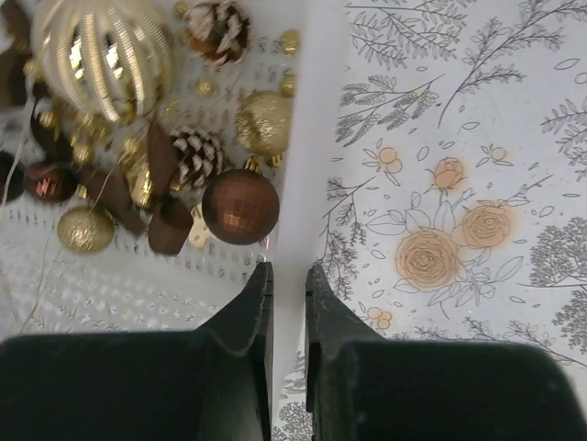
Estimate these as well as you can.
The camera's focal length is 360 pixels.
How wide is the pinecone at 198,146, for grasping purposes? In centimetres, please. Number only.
2.9

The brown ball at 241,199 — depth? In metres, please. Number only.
0.207

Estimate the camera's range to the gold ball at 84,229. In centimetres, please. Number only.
25.0

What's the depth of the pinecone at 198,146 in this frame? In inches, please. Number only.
8.6

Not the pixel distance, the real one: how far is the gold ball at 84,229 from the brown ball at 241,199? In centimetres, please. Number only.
12.7

